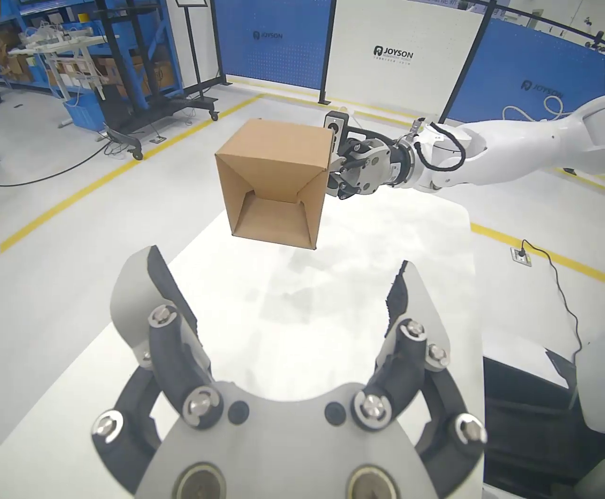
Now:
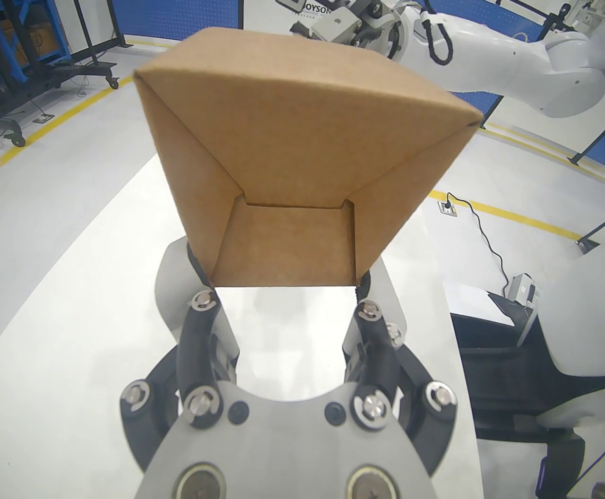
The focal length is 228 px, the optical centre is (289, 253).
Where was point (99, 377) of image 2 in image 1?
[201, 331]
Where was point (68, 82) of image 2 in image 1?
[180, 112]
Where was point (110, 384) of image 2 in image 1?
[208, 337]
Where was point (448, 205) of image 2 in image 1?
[522, 253]
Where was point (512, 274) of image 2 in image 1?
[587, 339]
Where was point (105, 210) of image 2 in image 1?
[214, 221]
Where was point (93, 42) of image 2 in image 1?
[202, 79]
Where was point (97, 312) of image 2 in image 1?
[204, 289]
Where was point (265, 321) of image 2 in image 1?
[316, 320]
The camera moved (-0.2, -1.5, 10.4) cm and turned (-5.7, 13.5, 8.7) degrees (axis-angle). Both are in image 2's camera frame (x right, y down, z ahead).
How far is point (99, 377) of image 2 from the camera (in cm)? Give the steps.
Match in image 1: (201, 331)
Lens distortion: too large to triangulate
Depth by eye ~ 22.7 cm
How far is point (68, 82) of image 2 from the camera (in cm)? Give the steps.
Match in image 1: (180, 112)
Lens distortion: too large to triangulate
Depth by eye ~ 181.3 cm
